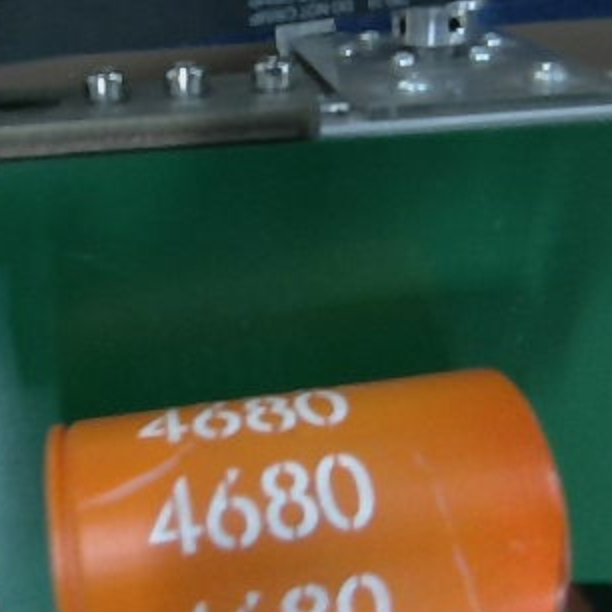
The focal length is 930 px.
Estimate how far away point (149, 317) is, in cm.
16.8
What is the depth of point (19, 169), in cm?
15.3
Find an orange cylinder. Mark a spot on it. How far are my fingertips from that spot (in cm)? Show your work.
Where the fingertips would meet: pixel (273, 608), depth ≈ 16.0 cm
Orange cylinder: pixel (313, 527), depth ≈ 14.9 cm
Ahead = object depth − fingertip depth = 14.9 − 16.0 = -1.1 cm
Right of the fingertips ≈ 0.5 cm
Down from the fingertips ≈ -1.7 cm
Straight-line distance = √(ahead² + right² + down²) = √((-1.1)² + 0.5² + (-1.7)²) = 2.1 cm
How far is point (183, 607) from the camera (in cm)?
14.6
